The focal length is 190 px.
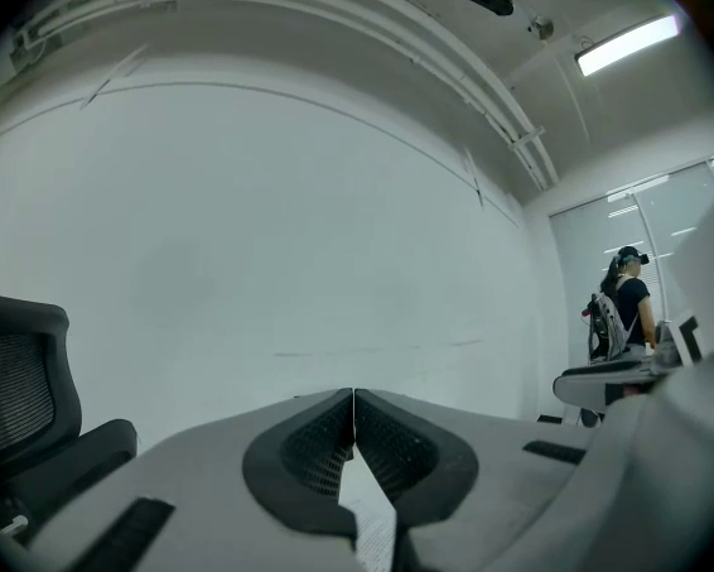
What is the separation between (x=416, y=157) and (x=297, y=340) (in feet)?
3.799

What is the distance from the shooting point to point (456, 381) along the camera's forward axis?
2.470 ft

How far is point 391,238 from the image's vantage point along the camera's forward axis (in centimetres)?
74.3

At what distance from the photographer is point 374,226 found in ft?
2.346

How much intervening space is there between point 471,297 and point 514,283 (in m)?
0.753

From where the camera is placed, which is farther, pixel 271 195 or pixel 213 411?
pixel 271 195

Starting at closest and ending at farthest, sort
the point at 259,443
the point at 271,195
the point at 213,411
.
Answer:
the point at 259,443, the point at 213,411, the point at 271,195

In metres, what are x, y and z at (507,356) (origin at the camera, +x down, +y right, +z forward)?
(0.463, 1.019, 1.041)

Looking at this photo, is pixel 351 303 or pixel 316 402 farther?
pixel 351 303

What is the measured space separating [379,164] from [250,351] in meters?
0.915

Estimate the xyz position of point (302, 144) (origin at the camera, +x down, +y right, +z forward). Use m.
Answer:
(-0.564, -0.213, 0.648)

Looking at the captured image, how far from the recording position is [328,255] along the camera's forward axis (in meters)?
0.605

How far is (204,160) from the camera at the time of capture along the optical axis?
0.467m

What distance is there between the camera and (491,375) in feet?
2.971

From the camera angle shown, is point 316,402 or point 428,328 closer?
point 316,402

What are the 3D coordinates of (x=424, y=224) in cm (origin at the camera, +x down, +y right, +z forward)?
(-29.6, 32.0, 86.2)

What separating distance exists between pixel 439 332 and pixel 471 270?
458mm

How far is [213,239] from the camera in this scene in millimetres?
454

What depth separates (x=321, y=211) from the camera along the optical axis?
625mm

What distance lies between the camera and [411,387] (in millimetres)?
640

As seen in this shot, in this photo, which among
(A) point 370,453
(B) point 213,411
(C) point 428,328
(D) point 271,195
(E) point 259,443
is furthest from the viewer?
(C) point 428,328

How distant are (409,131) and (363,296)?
46.37 inches

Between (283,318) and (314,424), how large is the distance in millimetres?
472
